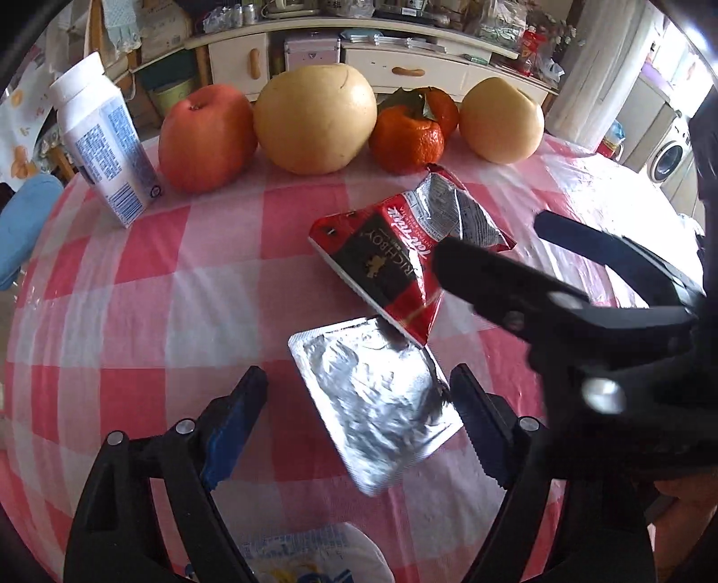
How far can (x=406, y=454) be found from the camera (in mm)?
108

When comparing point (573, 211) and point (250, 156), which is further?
point (573, 211)

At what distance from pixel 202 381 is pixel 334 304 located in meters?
0.080

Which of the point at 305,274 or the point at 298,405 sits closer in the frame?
the point at 298,405

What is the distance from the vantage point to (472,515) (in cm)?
9.7

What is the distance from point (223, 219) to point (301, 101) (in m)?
0.089

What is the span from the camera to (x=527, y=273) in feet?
0.208

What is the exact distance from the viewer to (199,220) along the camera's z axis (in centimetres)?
15.8

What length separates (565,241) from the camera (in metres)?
0.124

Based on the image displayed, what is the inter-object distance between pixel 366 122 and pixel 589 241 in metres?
0.150

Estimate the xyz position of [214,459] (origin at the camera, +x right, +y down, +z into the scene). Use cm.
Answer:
(-4.3, 4.8, 6.3)

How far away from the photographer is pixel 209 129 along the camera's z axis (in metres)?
0.127

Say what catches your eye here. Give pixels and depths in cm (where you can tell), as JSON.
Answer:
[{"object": "flat silver foil packet", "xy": [377, 398], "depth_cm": 11.3}, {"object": "white milk carton", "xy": [103, 139]}, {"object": "red-checked tablecloth", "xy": [148, 314], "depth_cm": 12.7}, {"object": "red apple", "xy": [204, 136], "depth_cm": 12.8}]

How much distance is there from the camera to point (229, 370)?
121mm

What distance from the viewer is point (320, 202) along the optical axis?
170 mm

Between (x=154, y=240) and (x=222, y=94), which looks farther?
(x=154, y=240)

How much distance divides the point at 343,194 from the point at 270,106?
3.03 inches

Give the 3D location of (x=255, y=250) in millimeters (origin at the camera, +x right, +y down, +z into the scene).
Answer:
(-61, -27, 150)
